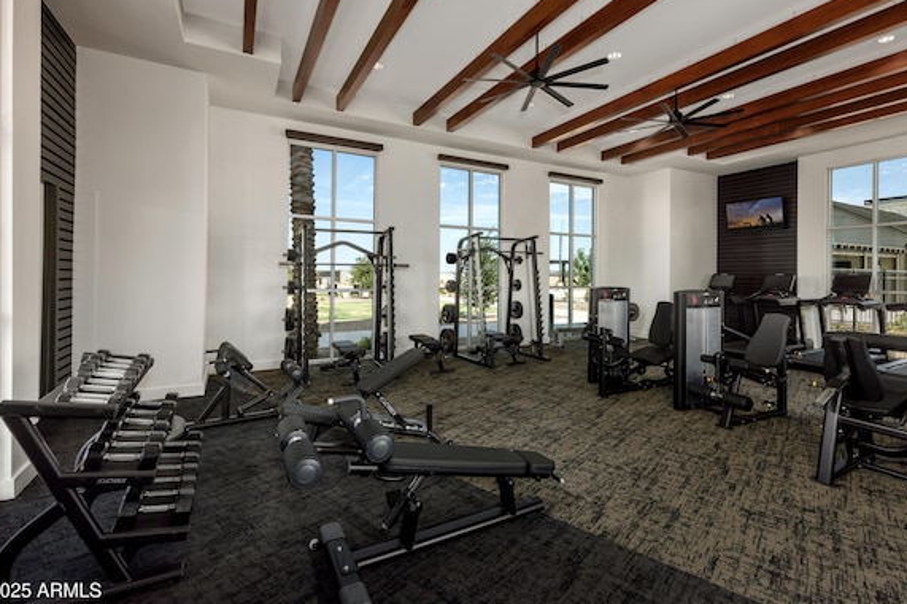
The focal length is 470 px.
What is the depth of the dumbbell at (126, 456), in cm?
200.6
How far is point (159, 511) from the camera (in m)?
1.96
